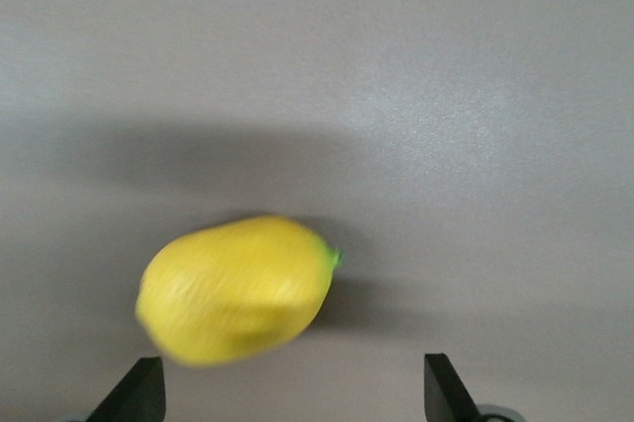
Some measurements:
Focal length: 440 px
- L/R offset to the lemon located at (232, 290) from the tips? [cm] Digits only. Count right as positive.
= -2.8
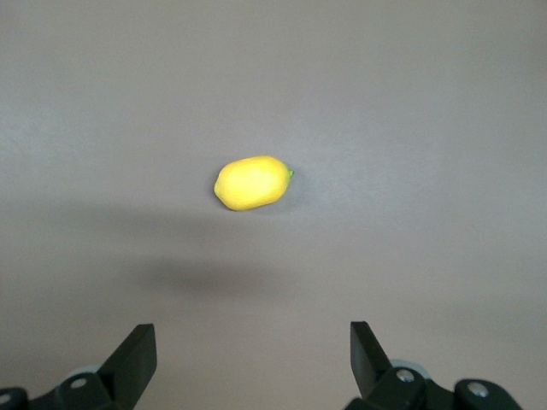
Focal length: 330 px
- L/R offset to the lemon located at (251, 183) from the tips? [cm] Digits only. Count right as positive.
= -1.3
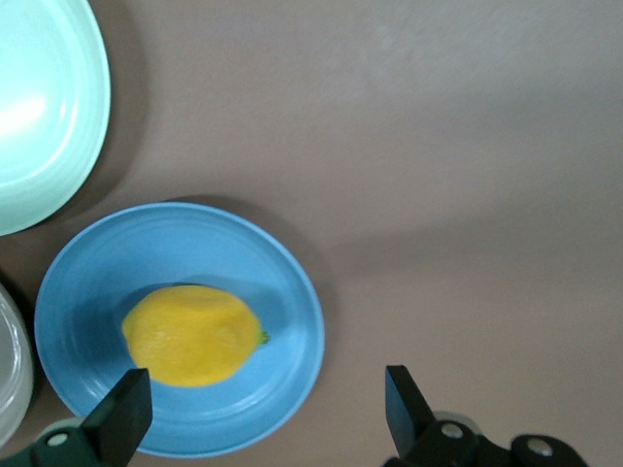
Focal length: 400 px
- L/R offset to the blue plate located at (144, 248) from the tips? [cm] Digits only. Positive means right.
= -9.2
